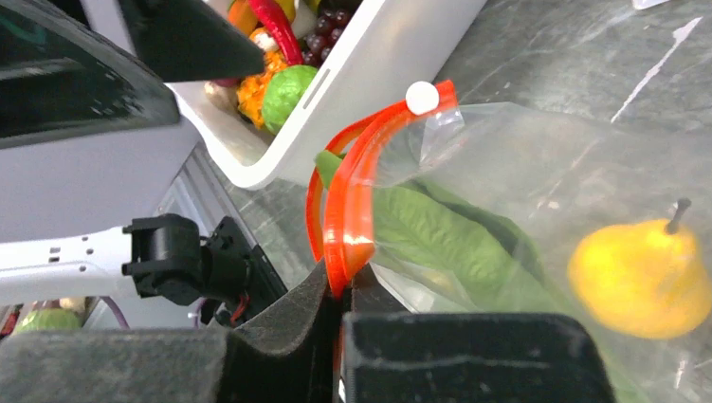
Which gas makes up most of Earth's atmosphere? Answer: Nitrogen makes up most of Earth's atmosphere.
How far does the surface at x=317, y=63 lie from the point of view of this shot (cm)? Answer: Roughly 44.4 cm.
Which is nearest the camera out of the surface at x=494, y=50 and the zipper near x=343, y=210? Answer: The zipper near x=343, y=210 is nearer the lens.
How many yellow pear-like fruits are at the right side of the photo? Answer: One
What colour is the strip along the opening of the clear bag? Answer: The strip is bright orange-red.
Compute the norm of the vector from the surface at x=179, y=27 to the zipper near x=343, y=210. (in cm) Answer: They're about 16.6 cm apart.
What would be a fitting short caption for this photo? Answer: Robot gripper handling a bag of produce
